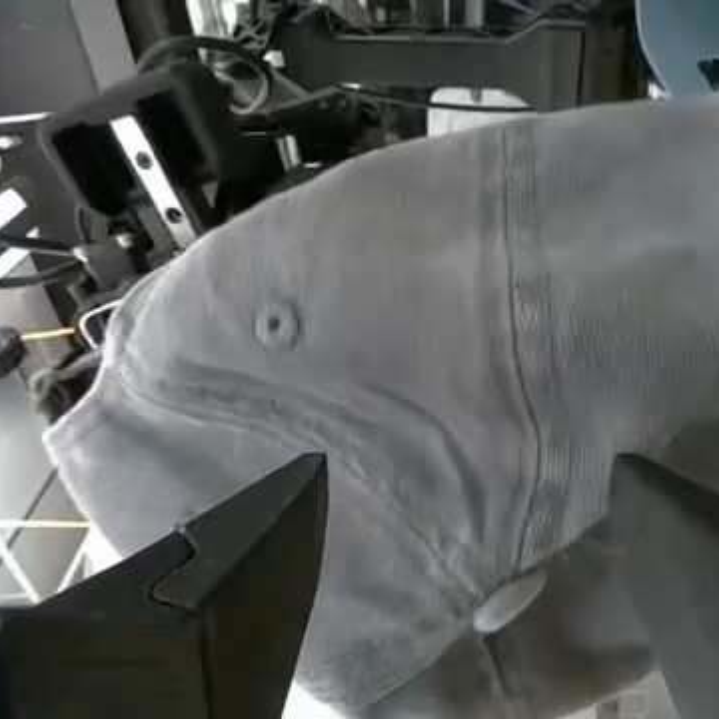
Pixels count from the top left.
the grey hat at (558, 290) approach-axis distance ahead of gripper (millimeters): 10
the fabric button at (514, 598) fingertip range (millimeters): 25
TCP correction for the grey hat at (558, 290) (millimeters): 14 to the right and 30 up
